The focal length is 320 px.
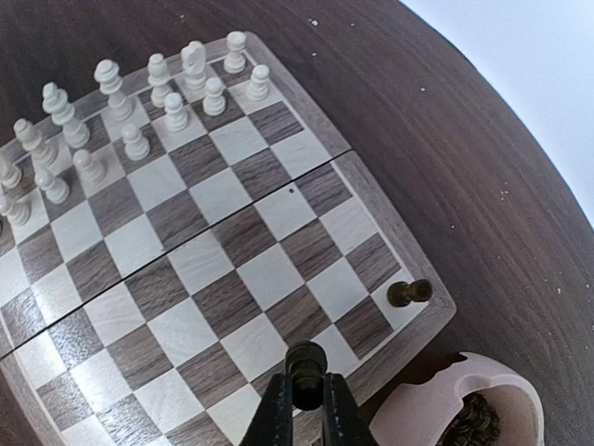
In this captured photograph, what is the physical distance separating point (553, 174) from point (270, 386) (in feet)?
1.49

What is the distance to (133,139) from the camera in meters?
0.17

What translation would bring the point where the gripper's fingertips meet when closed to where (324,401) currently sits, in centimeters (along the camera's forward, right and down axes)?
(-1.8, 0.4, -0.6)

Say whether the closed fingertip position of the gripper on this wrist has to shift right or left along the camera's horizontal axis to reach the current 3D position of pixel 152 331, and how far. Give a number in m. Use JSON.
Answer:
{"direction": "left", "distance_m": 0.085}

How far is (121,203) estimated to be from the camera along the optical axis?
0.17 meters

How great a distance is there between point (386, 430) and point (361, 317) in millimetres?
84

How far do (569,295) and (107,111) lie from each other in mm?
505

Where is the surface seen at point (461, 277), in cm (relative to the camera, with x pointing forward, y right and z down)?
(24.5, 13.8, 4.9)

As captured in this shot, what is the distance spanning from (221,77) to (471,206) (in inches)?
9.77

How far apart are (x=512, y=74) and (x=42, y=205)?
1.762 ft

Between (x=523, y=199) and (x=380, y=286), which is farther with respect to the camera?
(x=523, y=199)

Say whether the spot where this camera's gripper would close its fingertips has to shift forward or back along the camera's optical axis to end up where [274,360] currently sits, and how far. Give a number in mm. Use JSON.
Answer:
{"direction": "forward", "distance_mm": 76}

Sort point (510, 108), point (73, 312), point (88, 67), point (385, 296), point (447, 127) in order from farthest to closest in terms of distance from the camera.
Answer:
point (510, 108)
point (447, 127)
point (88, 67)
point (385, 296)
point (73, 312)

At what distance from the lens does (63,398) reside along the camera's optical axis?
12.8cm

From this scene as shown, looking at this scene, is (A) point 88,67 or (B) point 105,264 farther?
(A) point 88,67

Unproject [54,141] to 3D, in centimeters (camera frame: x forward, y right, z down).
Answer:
(17.2, -17.6, -5.6)

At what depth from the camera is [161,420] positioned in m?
0.14

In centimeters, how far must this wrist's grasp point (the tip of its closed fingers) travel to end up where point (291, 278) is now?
9.6

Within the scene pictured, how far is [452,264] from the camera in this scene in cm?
24.6

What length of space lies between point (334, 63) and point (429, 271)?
21.3cm

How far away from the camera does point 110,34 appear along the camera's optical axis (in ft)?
0.78

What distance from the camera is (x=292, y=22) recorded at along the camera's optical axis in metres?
0.29

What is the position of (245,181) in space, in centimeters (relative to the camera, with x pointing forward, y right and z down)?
(19.7, -3.5, -2.5)

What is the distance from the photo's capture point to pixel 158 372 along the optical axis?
150 mm

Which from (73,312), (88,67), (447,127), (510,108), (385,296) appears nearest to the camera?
(73,312)

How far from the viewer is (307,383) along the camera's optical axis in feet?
0.28

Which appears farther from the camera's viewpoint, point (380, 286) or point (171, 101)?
point (380, 286)
